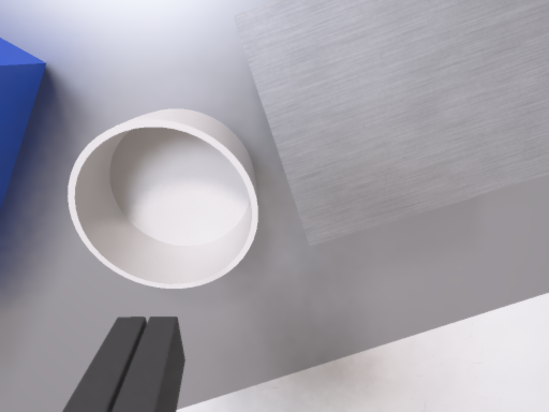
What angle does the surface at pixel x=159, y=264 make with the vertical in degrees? 2
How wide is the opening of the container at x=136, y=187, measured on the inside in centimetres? 7.3
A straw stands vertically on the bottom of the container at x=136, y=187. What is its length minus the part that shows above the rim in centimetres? 3.2
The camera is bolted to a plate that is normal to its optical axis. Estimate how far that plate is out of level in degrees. 25
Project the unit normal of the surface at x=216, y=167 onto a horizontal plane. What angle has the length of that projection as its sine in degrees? 0
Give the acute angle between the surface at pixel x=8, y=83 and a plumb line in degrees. 0
